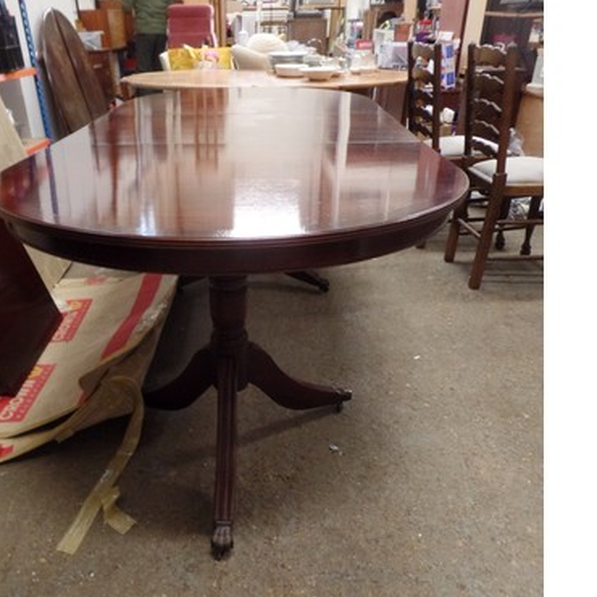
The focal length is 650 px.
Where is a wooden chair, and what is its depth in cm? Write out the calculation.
Location: (496, 160)
Endpoints: (480, 286), (492, 47)
Span in the image = √((492 - 480)² + (286 - 47)²) = 239 px
Physical span ≈ 86.4 cm
Distance = focal length × physical span / span in the image = 650 × 86.4 / 239 = 235.0 cm
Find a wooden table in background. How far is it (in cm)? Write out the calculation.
Location: (263, 81)
Endpoints: (121, 81), (405, 81)
Span in the image = 405 - 121 = 284 px
Physical span ≈ 127.4 cm
Distance = focal length × physical span / span in the image = 650 × 127.4 / 284 = 291.6 cm
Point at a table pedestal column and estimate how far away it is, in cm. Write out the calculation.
Location: (229, 379)
Endpoints: (226, 554), (239, 276)
Span in the image = √((239 - 226)² + (554 - 276)²) = 278 px
Physical span ≈ 69.2 cm
Distance = focal length × physical span / span in the image = 650 × 69.2 / 278 = 161.8 cm
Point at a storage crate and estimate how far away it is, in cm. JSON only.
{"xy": [2, 42], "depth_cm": 262.2}
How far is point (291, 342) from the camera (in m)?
2.185
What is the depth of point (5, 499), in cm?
160.0
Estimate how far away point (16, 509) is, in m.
1.576
